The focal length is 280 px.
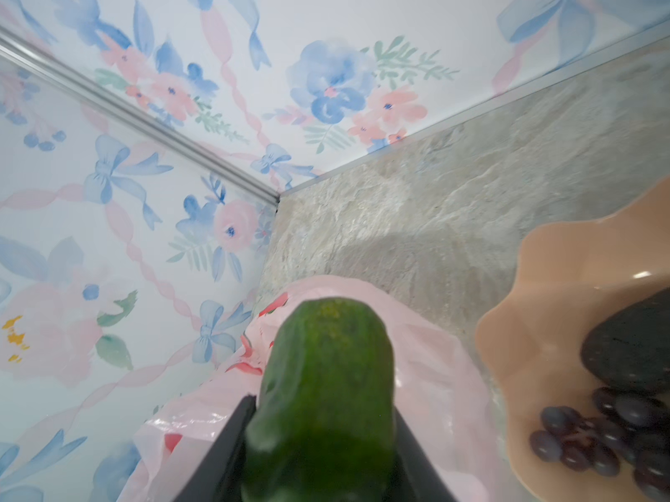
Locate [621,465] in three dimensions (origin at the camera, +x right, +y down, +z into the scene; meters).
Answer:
(0.196, 0.137, 0.207)

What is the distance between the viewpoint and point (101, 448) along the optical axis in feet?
1.713

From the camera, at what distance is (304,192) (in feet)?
2.331

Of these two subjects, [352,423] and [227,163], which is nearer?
[352,423]

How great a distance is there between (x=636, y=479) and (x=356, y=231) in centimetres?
40.9

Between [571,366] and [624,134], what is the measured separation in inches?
8.88

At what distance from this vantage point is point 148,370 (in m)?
0.590

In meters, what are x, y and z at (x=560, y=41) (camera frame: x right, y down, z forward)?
(0.273, -0.238, 0.362)

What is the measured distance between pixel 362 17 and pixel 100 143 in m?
0.575

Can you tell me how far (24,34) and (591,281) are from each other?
92.9 cm

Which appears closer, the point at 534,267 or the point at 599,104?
the point at 534,267

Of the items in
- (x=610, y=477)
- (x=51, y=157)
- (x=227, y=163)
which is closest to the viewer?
(x=610, y=477)

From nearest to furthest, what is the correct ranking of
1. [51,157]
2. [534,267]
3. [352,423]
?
[352,423], [534,267], [51,157]

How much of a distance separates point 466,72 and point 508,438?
1.381 ft

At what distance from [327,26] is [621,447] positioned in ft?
1.630

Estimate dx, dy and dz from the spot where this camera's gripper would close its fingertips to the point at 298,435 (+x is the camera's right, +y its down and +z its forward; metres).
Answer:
(-0.002, -0.014, -0.036)

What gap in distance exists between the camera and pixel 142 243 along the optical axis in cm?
60.6

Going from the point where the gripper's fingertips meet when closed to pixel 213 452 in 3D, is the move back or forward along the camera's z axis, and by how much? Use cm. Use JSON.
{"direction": "back", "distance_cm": 2.8}

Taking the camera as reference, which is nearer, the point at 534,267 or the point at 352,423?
the point at 352,423

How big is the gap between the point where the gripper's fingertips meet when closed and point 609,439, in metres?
0.234

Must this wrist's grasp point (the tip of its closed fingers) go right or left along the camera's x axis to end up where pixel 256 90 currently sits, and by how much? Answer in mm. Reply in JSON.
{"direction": "left", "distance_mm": 141}

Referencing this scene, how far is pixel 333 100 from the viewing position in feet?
1.633

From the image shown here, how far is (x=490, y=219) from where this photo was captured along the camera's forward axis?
0.364 meters

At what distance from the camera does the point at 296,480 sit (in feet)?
0.197

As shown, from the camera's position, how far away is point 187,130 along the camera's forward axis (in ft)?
2.137

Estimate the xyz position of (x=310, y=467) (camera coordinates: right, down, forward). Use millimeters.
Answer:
(-5, 43, 60)

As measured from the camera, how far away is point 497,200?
0.367m
